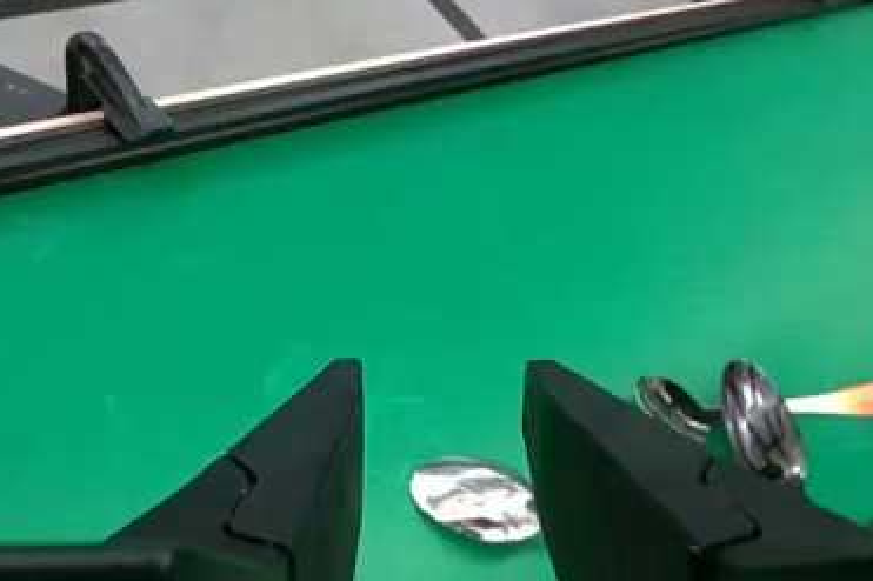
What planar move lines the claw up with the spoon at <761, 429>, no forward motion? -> 16.1 cm to the right; 13.0 cm down
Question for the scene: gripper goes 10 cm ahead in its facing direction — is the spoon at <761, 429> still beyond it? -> Yes
